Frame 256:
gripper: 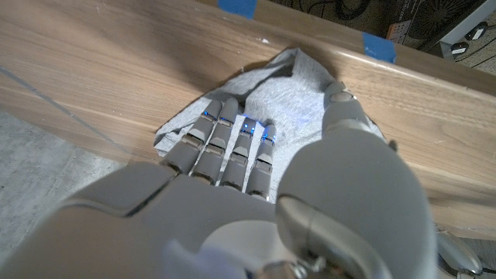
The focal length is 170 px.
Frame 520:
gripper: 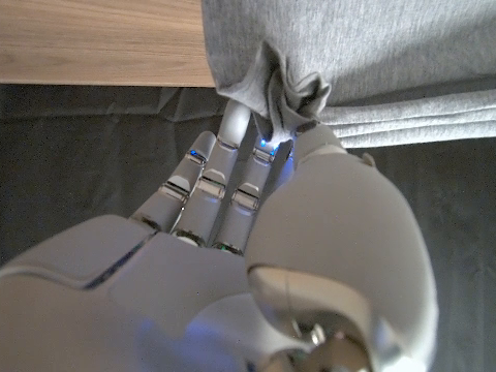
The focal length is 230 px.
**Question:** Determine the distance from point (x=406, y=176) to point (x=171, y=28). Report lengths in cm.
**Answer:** 58.9 centimetres

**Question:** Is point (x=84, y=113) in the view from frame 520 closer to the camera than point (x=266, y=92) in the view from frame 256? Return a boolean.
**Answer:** false

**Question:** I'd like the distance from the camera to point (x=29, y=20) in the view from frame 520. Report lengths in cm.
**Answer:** 24.9 centimetres

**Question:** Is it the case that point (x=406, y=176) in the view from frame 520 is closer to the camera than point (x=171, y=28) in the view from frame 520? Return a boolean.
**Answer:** false

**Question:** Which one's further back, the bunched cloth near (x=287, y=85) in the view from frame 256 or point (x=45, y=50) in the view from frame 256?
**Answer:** point (x=45, y=50) in the view from frame 256

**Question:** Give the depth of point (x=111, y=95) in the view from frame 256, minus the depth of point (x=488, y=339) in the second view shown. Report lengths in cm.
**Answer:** -39.9 centimetres

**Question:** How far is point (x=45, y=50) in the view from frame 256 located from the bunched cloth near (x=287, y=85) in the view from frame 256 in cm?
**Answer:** 24.9 centimetres

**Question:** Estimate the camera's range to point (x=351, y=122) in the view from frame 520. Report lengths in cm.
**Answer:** 13.8 centimetres

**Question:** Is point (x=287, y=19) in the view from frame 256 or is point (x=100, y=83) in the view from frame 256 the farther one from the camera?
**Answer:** point (x=100, y=83) in the view from frame 256

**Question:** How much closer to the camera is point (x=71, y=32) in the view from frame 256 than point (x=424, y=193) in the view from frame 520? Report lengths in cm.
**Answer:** 43.9 centimetres

